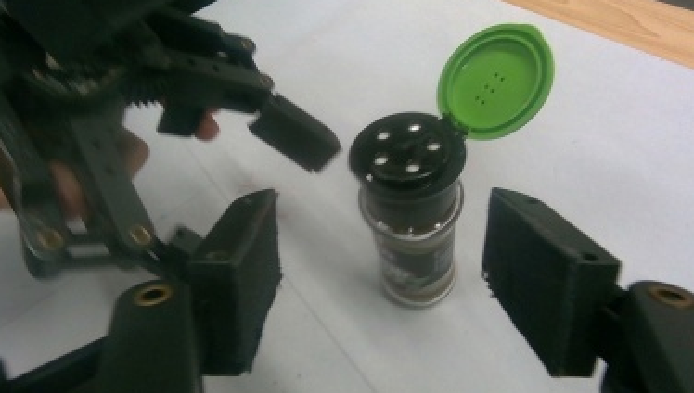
Q1. In terms of distance from the camera, does the jar at <412, 217> exceed pixel <616, 301>?
A1. yes

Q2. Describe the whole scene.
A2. A small shaker jar with a black perforated top and an open green flip lid stands on a white surface. Dark gripper jaws are on either side of it in the foreground, and another black mechanical gripper with a hand behind it is at the left. A strip of light wood shows at the top right.

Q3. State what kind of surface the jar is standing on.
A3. The jar is standing on a white surface.

Q4. Quick one: the lid at <494, 78> nearer the lens than pixel <635, 306>?
A4. no

Q5. I'd like the distance from the camera to pixel <205, 230>. Answer in centimetres.
A5. roughly 27.0 cm

Q6. Camera distance of pixel <320, 41> (centimetres)?
A6. roughly 37.3 cm

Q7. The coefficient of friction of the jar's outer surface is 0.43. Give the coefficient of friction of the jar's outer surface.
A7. 0.43

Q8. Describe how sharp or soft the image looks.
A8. The image is somewhat soft and grainy, with the jar still easy to make out.

